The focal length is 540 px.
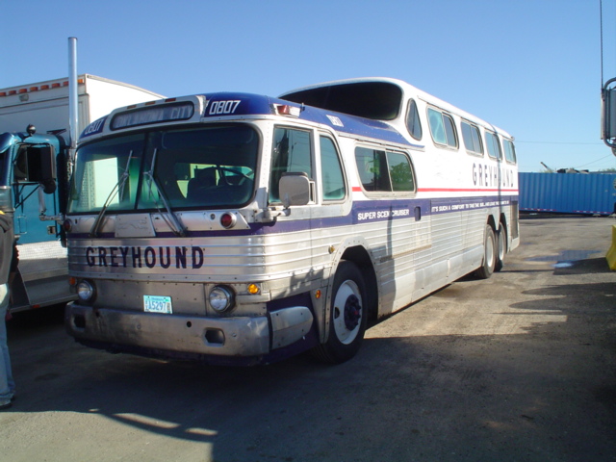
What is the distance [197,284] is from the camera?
472 cm

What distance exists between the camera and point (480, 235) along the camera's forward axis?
1102 cm

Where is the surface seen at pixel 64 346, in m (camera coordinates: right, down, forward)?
(-3.15, 1.50, 6.96)

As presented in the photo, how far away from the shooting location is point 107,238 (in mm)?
5203

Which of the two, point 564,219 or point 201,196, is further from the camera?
point 564,219

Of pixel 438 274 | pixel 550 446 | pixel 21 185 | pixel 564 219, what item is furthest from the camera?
pixel 564 219

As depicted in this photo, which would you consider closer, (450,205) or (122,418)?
(122,418)

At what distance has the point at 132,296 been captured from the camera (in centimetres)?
511

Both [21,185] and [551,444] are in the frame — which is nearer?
[551,444]

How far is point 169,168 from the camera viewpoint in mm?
4957

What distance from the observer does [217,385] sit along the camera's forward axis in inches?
213

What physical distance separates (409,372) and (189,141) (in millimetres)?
3210

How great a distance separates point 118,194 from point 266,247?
1.65m

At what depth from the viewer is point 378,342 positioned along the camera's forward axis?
22.3 ft

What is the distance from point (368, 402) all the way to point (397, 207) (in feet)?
10.00

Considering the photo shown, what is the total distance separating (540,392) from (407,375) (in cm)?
125

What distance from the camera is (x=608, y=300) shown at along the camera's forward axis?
29.1 feet

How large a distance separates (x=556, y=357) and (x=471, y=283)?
5131mm

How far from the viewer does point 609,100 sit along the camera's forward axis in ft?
21.5

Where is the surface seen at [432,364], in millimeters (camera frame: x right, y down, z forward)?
(1358, 1453, 5852)

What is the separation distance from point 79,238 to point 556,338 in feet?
18.9

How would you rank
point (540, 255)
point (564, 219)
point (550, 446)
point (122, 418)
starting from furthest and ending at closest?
point (564, 219) > point (540, 255) > point (122, 418) > point (550, 446)

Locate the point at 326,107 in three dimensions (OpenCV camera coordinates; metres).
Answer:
(0.29, -1.90, 8.27)
